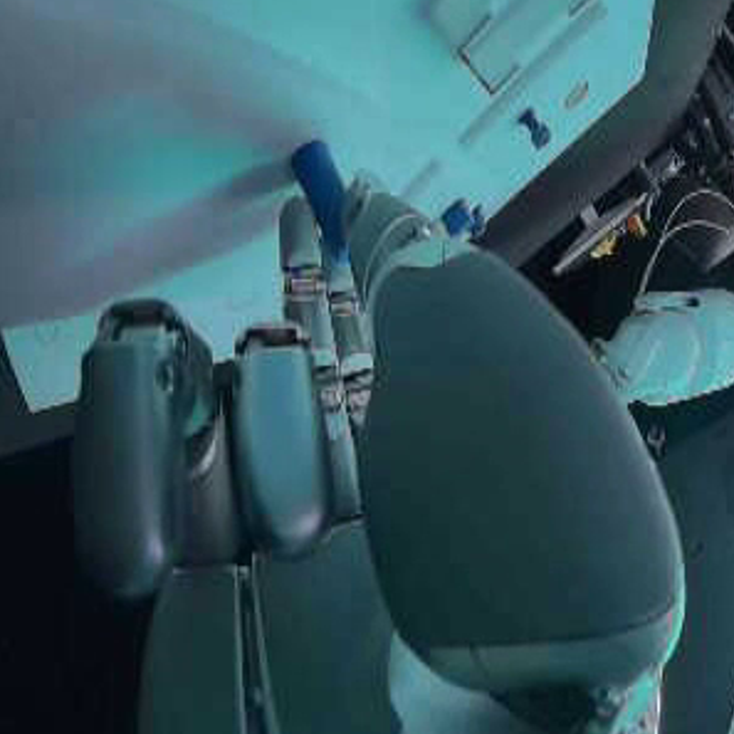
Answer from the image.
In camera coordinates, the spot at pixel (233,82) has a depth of 9.1 centimetres.
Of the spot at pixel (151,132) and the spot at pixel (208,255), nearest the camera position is the spot at pixel (151,132).
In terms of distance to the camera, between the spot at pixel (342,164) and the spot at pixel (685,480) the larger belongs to the spot at pixel (685,480).
